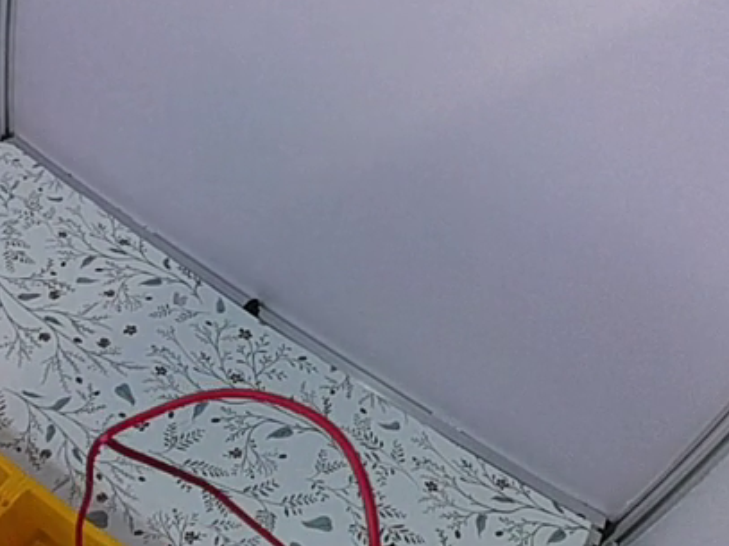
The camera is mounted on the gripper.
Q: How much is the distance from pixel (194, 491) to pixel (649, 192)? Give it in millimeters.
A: around 528mm
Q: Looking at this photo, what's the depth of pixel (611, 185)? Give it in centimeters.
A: around 53.5cm
